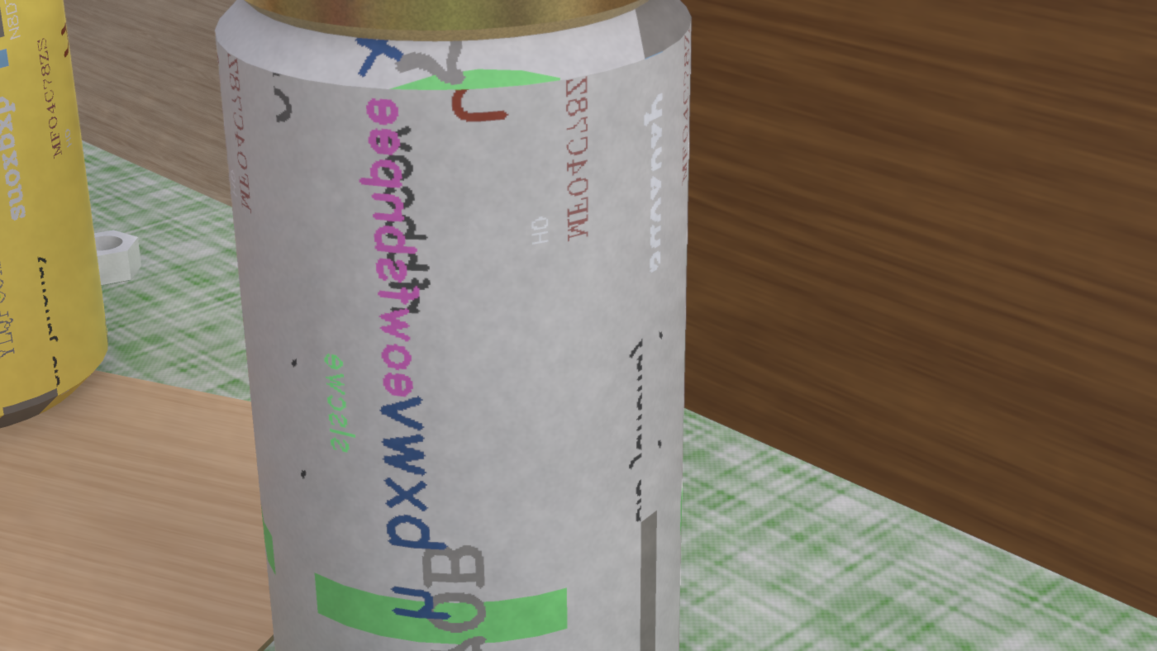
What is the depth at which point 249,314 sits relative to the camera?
26.2cm

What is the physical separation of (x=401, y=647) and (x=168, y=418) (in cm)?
14.6

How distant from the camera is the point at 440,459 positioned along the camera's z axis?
0.819 ft

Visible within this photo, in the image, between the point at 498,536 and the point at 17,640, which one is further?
the point at 17,640

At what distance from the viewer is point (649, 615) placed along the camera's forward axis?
279 millimetres

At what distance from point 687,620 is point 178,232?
23.0 cm

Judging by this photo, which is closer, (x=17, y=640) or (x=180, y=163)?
(x=17, y=640)

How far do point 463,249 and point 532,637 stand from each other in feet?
0.208

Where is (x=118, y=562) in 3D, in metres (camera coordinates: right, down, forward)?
(-0.088, 0.045, 0.341)

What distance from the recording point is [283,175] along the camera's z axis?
240 mm

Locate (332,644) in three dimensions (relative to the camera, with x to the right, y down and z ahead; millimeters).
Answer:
(-37, 49, 271)

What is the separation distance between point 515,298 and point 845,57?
1.539ft

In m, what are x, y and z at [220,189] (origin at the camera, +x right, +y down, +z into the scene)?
(-0.494, -0.187, 2.456)

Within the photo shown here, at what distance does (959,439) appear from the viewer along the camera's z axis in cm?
70.3

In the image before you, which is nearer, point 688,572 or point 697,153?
point 688,572

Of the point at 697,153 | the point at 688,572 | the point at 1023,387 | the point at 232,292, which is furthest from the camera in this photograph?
the point at 697,153

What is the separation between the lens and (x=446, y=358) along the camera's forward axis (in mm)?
243

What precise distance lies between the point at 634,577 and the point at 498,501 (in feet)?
0.099

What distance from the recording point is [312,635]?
0.899ft

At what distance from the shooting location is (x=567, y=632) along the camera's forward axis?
26.7 cm

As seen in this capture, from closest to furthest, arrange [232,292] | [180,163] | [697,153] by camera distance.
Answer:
[232,292], [697,153], [180,163]

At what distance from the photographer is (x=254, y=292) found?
10.11 inches

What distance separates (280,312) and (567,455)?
45 millimetres
